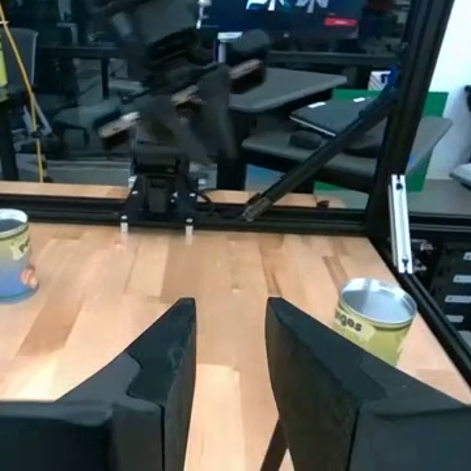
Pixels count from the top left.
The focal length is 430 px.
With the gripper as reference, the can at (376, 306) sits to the right.
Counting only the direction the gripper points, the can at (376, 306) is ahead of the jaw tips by 24.1 centimeters.
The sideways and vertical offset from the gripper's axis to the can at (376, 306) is 15.7 centimeters to the right and 13.1 centimeters down.
